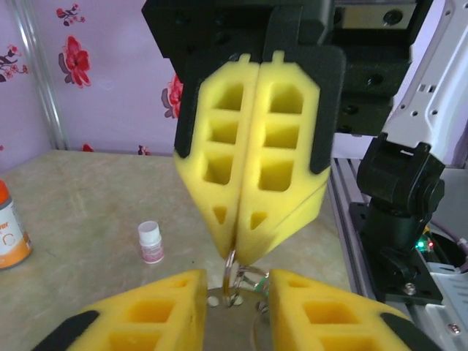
In reality, the tiny white vial at (x=148, y=229) is 2.6 centimeters wide.
The longest side of the tiny white vial at (x=148, y=229) is approximately 5.6 centimeters.
From the lens, the orange-based container at (x=15, y=243) is about 36.9 centimeters away.
